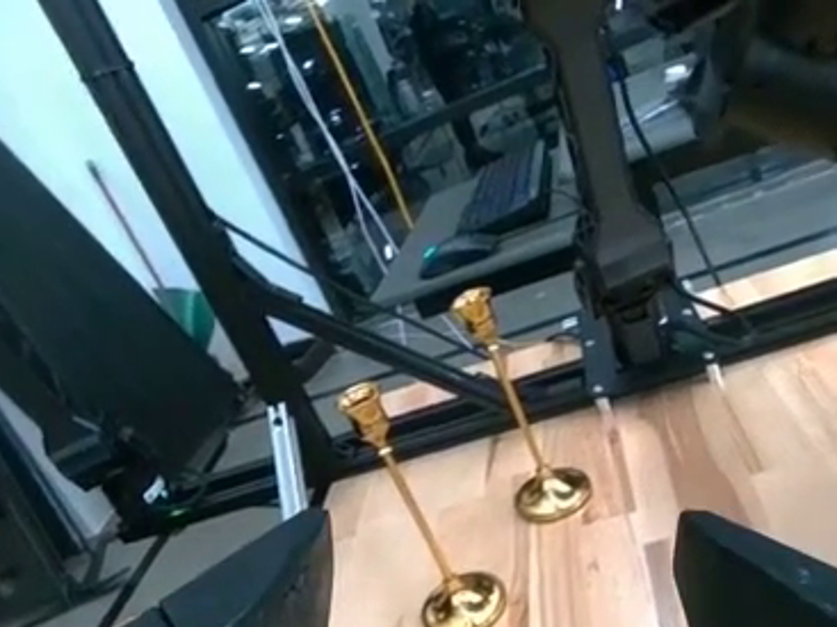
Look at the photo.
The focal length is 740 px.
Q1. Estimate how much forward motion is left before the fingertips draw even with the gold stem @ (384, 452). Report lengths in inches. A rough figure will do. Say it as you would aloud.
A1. fourteen inches

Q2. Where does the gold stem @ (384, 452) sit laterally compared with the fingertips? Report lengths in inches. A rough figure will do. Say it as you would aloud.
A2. left: two inches

